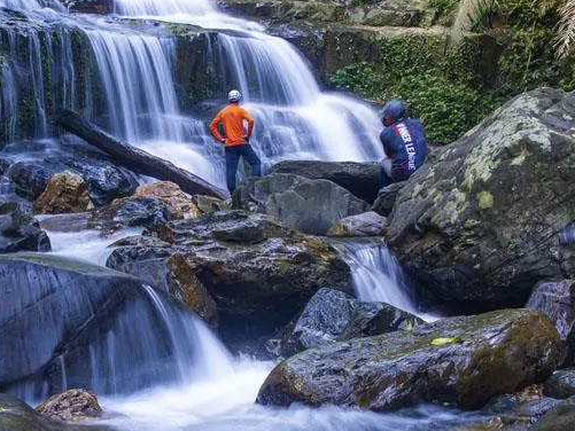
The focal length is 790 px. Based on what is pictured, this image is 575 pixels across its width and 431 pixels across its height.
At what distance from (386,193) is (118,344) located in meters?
5.57

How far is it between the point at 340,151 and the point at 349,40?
389cm

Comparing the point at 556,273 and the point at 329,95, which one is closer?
the point at 556,273

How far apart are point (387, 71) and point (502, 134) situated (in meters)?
9.23

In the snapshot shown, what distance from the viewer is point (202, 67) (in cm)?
1522

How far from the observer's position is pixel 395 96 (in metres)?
16.7

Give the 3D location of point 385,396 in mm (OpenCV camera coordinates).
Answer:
(708, 1326, 5723)

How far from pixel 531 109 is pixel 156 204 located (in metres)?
4.69

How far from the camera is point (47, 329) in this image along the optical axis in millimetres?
6149

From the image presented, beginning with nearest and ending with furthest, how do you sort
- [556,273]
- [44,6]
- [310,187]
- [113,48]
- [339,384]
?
[339,384] < [556,273] < [310,187] < [113,48] < [44,6]

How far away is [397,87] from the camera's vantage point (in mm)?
16926

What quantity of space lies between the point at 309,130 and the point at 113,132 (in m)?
3.61

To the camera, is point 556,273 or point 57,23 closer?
point 556,273

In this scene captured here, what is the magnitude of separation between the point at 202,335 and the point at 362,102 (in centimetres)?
1003

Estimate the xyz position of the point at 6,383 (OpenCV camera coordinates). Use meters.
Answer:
(-2.19, 1.30, 5.85)

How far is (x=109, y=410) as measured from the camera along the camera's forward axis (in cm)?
596

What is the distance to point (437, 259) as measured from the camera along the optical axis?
26.6 feet

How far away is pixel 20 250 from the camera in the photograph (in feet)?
28.1

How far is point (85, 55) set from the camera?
1407 cm

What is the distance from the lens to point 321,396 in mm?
5820

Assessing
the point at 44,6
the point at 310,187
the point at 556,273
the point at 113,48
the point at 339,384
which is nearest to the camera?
the point at 339,384

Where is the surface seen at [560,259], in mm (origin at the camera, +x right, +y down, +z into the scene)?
(2561, 439, 7684)

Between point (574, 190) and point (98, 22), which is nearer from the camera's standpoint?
point (574, 190)
